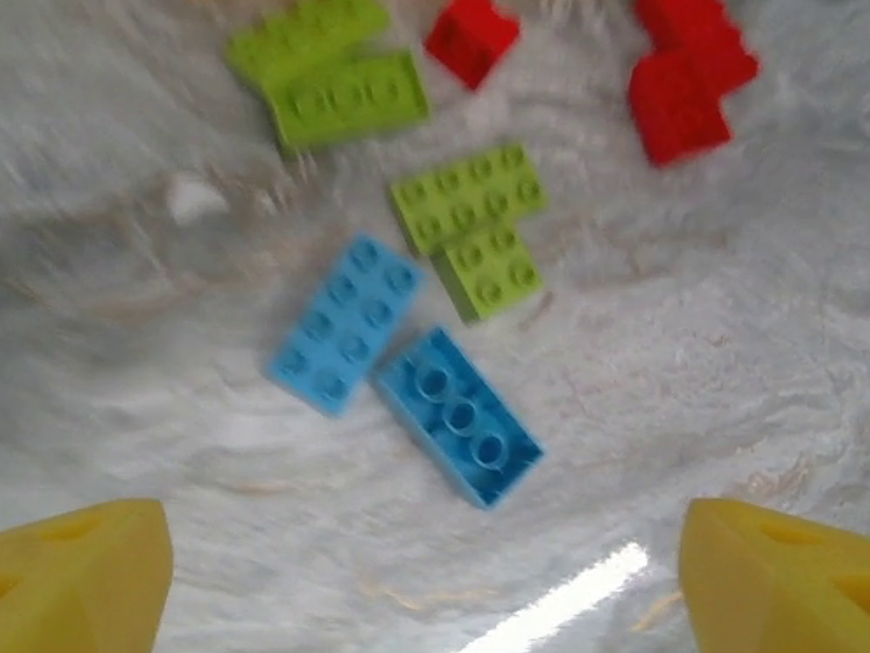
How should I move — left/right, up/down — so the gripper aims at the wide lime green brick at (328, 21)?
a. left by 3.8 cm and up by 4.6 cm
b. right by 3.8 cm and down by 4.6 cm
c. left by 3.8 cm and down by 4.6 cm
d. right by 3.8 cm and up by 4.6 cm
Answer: a.
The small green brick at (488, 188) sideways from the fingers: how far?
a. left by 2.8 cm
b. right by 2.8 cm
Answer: b.
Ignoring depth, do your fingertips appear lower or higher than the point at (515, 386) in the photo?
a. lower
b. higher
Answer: a.
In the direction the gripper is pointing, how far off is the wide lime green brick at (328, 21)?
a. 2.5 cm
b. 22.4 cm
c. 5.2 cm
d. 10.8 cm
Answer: b.
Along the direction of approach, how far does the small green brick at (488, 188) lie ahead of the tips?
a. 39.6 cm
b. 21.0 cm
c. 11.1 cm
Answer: b.
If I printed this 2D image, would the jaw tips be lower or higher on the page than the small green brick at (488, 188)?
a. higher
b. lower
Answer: b.
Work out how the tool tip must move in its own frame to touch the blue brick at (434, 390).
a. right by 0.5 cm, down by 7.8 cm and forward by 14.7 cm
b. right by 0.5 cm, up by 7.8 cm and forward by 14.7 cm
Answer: a.
